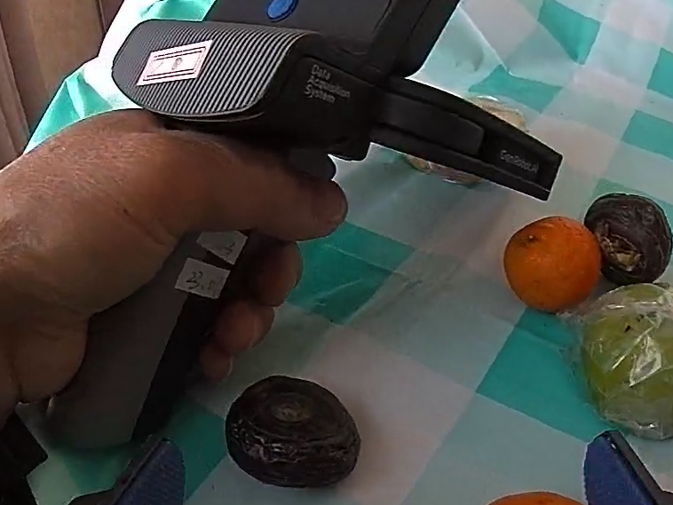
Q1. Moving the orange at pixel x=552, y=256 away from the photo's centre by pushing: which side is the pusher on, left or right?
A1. Left

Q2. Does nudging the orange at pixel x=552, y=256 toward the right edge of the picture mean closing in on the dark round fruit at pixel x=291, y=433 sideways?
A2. No

